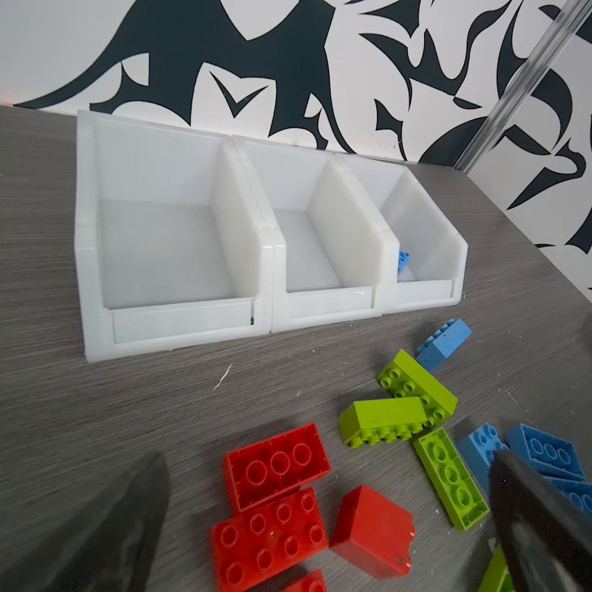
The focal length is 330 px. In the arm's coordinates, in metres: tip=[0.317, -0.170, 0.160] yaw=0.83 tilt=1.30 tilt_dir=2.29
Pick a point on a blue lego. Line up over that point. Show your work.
Blue lego: at (439, 346)
Spot straight below the gripper: (233, 559)
Offset right in the image: about 0.169 m
Offset up in the image: about 0.162 m
Image right, in the arm's axes = (cos(yaw), sin(yaw)) = (cos(0.83), sin(0.83)) = (0.675, 0.738)
Image up, in the arm's axes = (-sin(yaw), cos(yaw)) = (-0.738, 0.675)
Move = offset right * image right + offset up * image up = 0.169 * (0.675, 0.738) + 0.162 * (-0.738, 0.675) = (-0.005, 0.234) m
New position = tip + move = (0.317, -0.170) + (-0.005, 0.234) = (0.312, 0.064) m
Distance to move = sqrt((-0.005)^2 + 0.234^2) = 0.234 m
Lined up before the move (within 0.02 m)? 0.234 >= 0.02, so no
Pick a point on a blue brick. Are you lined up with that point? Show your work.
Blue brick: at (541, 449)
Spot straight below the gripper: (233, 559)
Offset right in the image: about 0.267 m
Offset up in the image: about 0.089 m
Image right, in the arm's axes = (cos(yaw), sin(yaw)) = (cos(0.83), sin(0.83)) = (0.675, 0.738)
Image up, in the arm's axes = (-sin(yaw), cos(yaw)) = (-0.738, 0.675)
Move = offset right * image right + offset up * image up = 0.267 * (0.675, 0.738) + 0.089 * (-0.738, 0.675) = (0.115, 0.257) m
New position = tip + move = (0.317, -0.170) + (0.115, 0.257) = (0.432, 0.087) m
Distance to move = sqrt(0.115^2 + 0.257^2) = 0.282 m
Lined up (within 0.02 m)? 0.282 >= 0.02, so no
